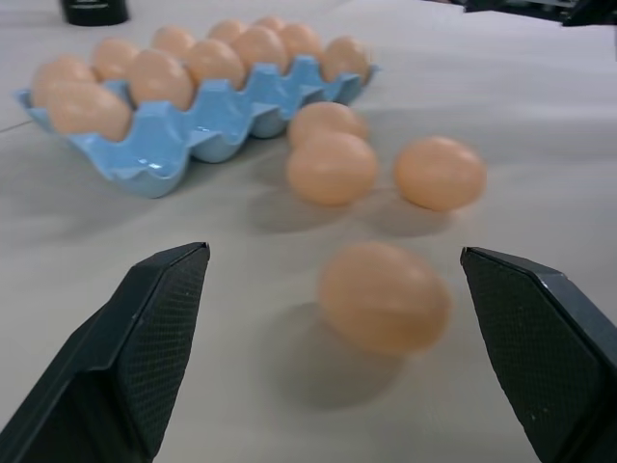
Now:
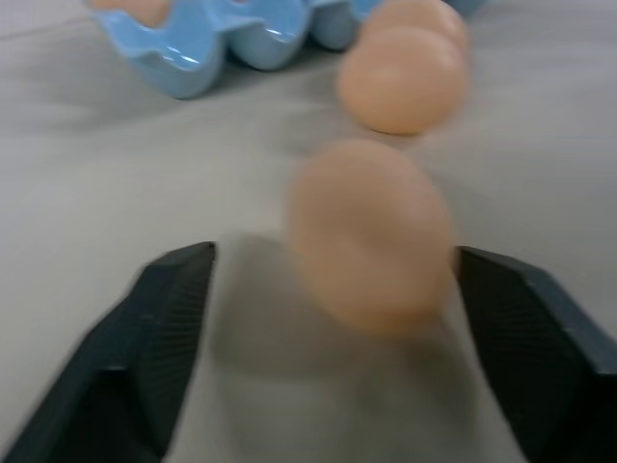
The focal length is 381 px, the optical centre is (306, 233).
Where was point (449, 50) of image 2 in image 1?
[362, 146]
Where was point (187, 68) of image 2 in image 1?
[166, 176]
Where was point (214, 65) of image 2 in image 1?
[183, 169]
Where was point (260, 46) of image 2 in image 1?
[216, 149]
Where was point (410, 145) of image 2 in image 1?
[345, 210]
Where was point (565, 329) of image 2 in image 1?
on the gripper
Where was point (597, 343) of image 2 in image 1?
on the gripper
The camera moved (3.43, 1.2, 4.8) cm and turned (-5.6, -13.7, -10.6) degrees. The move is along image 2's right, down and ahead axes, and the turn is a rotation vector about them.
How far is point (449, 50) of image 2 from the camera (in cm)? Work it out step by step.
Same point in image 1: (362, 146)
Lens distortion: small
Corrected for the turn = (362, 146) rotated by (5.6, 13.7, 10.6) degrees = (484, 120)
Shift in y = 120 − 50 = 70 px
Pixels from centre = 120 − 233 = -113 px
Depth = (focal length × move down − pixels from centre × move ahead) / shift = (381 × 1.2 − (-113) × 4.8) / 70 = (457.2 − (-542.4)) / 70 = 999.6 / 70 = 14.3 cm
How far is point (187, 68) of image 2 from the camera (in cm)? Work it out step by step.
Same point in image 1: (166, 176)
Lens distortion: small
Corrected for the turn = (166, 176) rotated by (5.6, 13.7, 10.6) degrees = (276, 125)
Shift in x = 276 − 187 = 89 px
Pixels from centre = 276 − 306 = -30 px
Depth = (focal length × move right − pixels from centre × move ahead) / shift = (381 × 3.43 − (-30) × 4.8) / 89 = (1306.83 − (-144)) / 89 = 1450.83 / 89 = 16.3 cm
